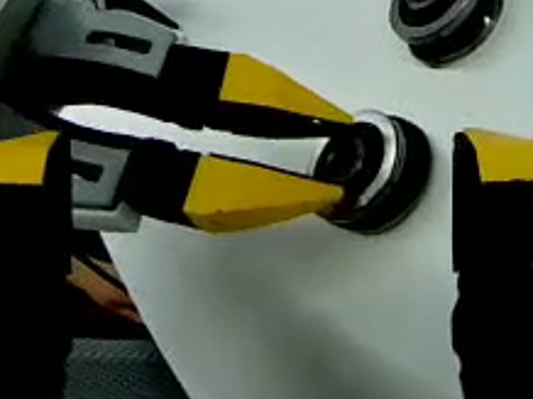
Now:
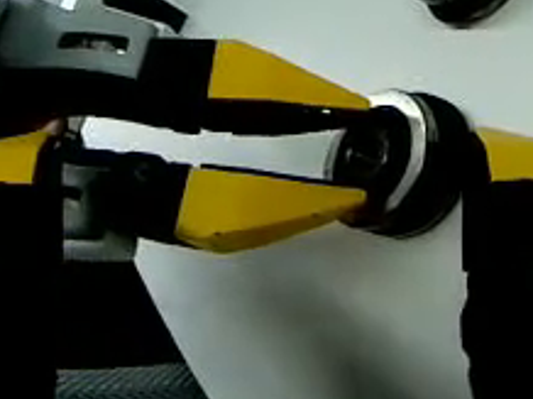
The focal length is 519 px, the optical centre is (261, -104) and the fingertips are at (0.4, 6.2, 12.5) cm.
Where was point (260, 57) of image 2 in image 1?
[265, 70]
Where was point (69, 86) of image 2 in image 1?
[94, 77]
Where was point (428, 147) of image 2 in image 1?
[397, 160]
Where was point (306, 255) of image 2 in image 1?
[278, 246]
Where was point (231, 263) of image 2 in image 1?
[204, 249]
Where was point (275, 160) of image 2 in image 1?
[268, 156]
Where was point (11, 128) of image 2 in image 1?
[36, 110]
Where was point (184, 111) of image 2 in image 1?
[195, 109]
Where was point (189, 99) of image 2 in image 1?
[202, 99]
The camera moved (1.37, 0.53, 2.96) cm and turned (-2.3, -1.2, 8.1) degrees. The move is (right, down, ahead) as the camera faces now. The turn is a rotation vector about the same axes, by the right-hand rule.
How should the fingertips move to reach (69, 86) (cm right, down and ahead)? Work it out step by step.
Match in image 1: (94, 77)
Lens distortion: too large to triangulate
Estimated depth ≈ 15.0 cm
Right of the camera ≈ -6.1 cm
Down from the camera ≈ 6.1 cm
From the fingertips = (right, down, depth) − fingertips = (-6.1, 6.1, 15.0) − (0.4, 6.2, 12.5) = (-6.5, -0.1, 2.5) cm
If I closed now, would that point be between the fingertips? no
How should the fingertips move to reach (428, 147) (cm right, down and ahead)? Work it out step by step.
Match in image 1: (397, 160)
Lens distortion: too large to triangulate
Estimated depth ≈ 11.4 cm
Right of the camera ≈ 4.2 cm
Down from the camera ≈ 6.3 cm
From the fingertips = (right, down, depth) − fingertips = (4.2, 6.3, 11.4) − (0.4, 6.2, 12.5) = (3.8, 0.1, -1.1) cm
If I closed now, would that point be between the fingertips? maybe
